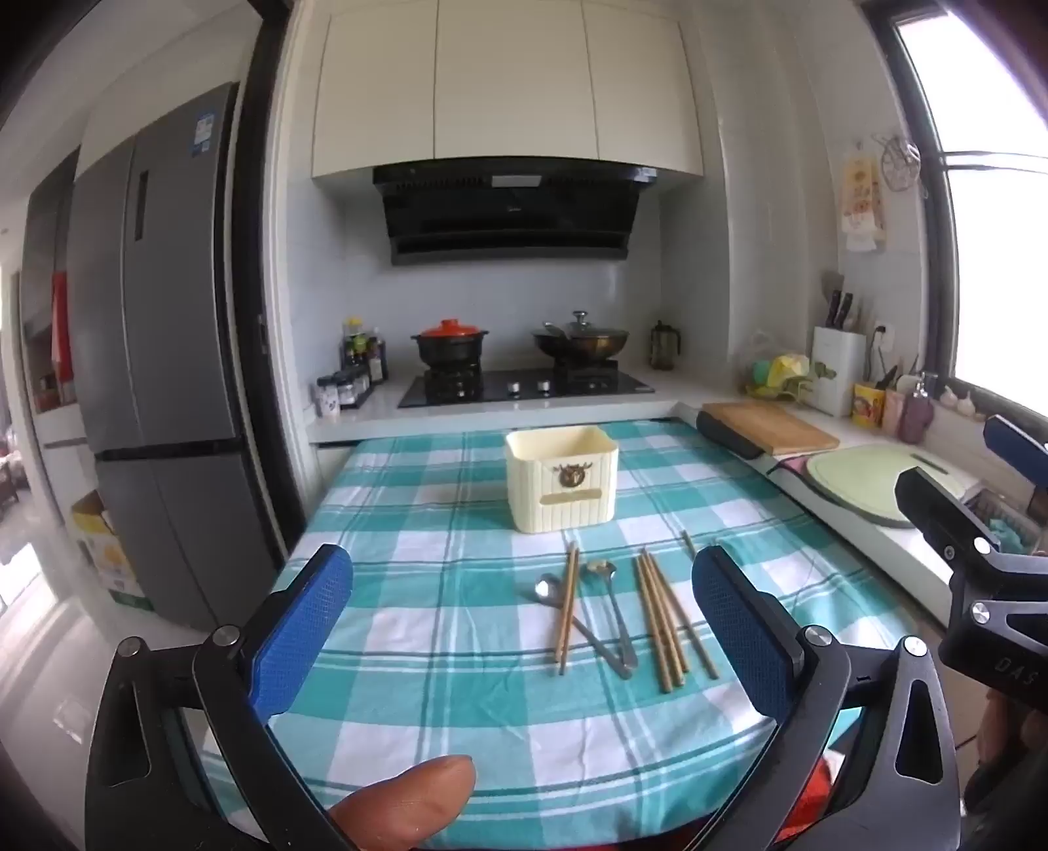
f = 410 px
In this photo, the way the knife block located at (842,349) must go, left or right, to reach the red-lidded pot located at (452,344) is left.
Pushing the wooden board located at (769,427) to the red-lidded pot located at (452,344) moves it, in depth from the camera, farther
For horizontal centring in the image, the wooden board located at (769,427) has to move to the left.
